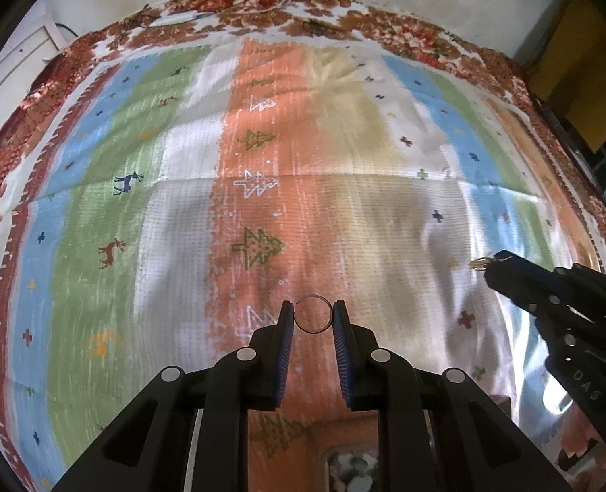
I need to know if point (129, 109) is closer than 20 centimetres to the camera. no
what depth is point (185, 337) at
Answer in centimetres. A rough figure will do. The depth is 16 centimetres.
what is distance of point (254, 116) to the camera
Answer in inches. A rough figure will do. Roughly 11 inches.
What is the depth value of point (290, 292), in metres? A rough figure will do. I'd say 0.19 metres.
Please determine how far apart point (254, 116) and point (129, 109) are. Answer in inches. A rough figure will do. That's roughly 8 inches.
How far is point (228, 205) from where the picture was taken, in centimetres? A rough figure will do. Roughly 22 centimetres.
